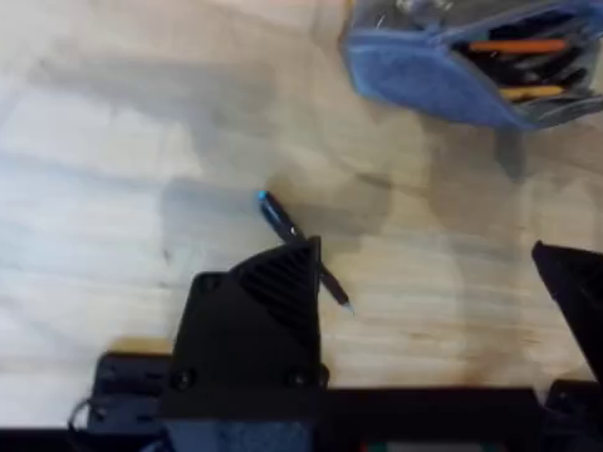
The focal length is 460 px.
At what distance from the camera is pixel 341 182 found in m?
0.41

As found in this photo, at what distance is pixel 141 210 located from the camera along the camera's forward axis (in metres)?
0.37

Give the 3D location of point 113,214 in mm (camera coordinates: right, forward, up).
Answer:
(-145, 362, 9)

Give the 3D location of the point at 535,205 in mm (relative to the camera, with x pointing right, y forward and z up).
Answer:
(246, 470, 22)

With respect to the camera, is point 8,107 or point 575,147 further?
point 575,147

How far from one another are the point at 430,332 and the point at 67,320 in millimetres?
333

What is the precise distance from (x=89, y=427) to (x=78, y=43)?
0.971 ft

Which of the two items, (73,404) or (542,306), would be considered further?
(542,306)

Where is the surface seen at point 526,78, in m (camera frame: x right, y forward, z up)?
(0.193, 0.383, 0.126)

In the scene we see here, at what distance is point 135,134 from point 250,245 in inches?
4.95

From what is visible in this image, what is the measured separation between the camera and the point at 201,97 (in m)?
0.36

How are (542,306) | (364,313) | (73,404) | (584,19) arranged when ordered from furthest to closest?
1. (542,306)
2. (364,313)
3. (73,404)
4. (584,19)

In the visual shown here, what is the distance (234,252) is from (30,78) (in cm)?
19.3

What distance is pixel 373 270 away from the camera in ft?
1.42

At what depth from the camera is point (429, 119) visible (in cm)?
41.8

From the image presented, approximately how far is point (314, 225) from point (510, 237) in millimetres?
216

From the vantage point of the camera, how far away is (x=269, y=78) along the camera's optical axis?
373 millimetres

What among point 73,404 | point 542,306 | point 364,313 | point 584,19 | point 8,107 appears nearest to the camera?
point 8,107

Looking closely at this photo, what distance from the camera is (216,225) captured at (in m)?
0.39

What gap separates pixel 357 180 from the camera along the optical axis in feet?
1.35

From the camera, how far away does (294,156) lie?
39.1cm

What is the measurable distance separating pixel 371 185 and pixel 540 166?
0.625 feet

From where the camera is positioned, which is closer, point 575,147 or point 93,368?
point 93,368
